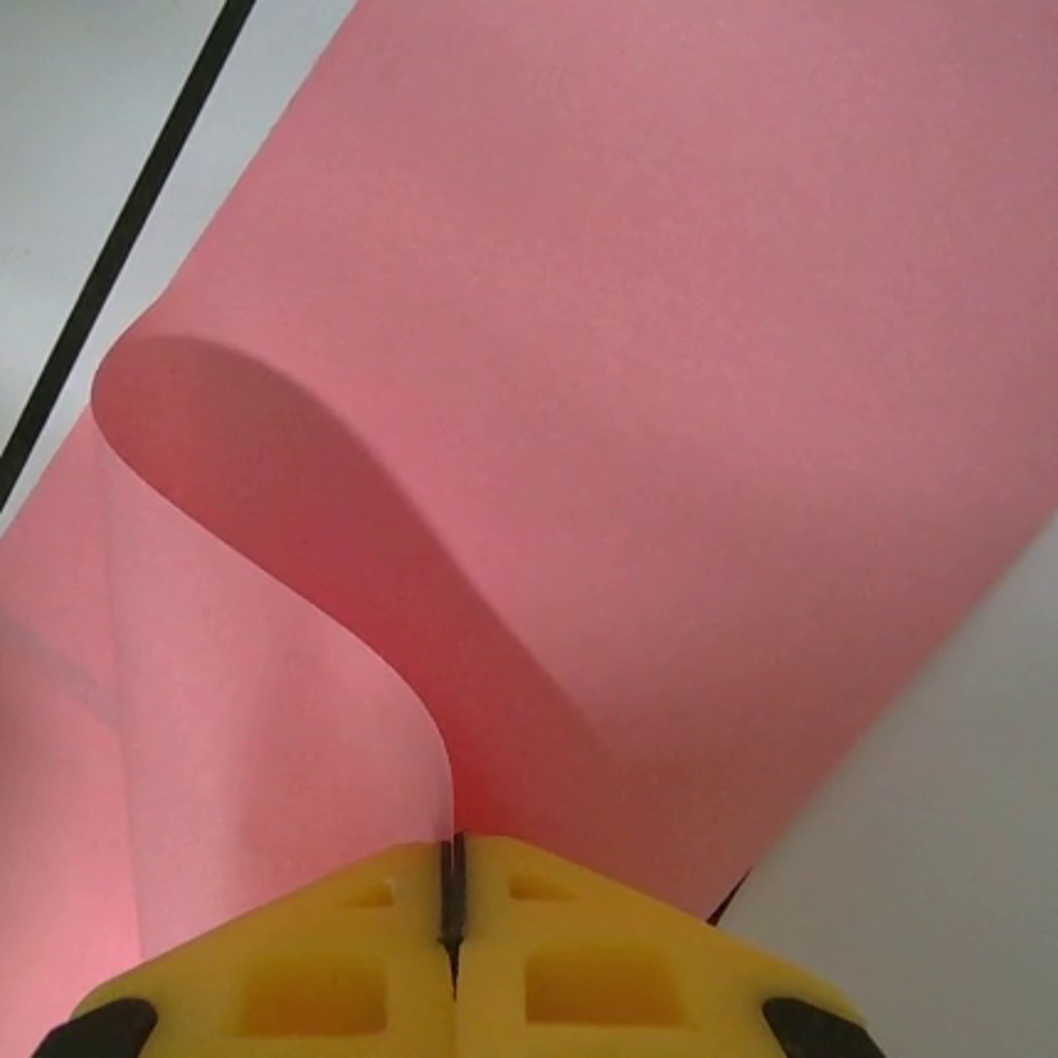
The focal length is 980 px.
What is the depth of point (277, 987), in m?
0.070
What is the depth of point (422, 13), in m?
0.113
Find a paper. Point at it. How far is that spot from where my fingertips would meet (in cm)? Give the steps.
Where the fingertips would meet: at (454, 897), depth ≈ 9.3 cm
Paper: at (667, 307), depth ≈ 10.4 cm
Forward = object depth - fingertip depth = 10.4 - 9.3 = 1.1 cm
Right of the fingertips ≈ 2.3 cm
Down from the fingertips ≈ -5.9 cm
Distance = √(forward² + right² + down²) = √(1.1² + 2.3² + (-5.9)²) = 6.4 cm
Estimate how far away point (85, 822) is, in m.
0.121
